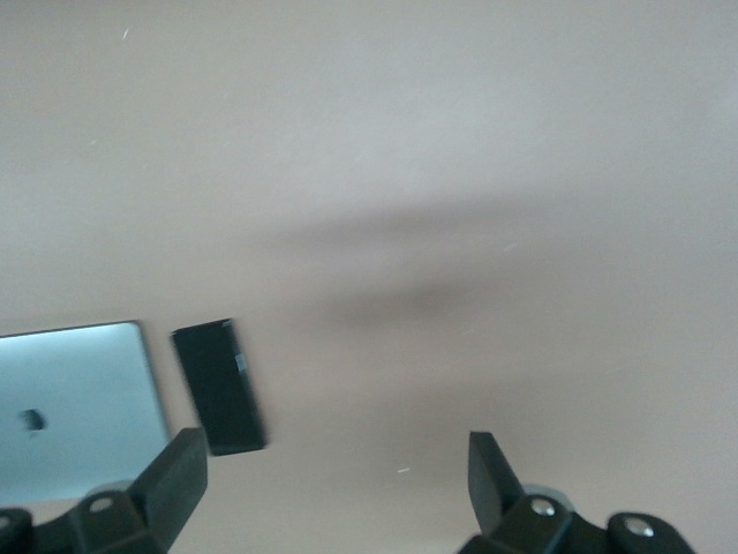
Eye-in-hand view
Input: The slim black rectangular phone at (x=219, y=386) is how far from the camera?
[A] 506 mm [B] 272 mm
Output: A
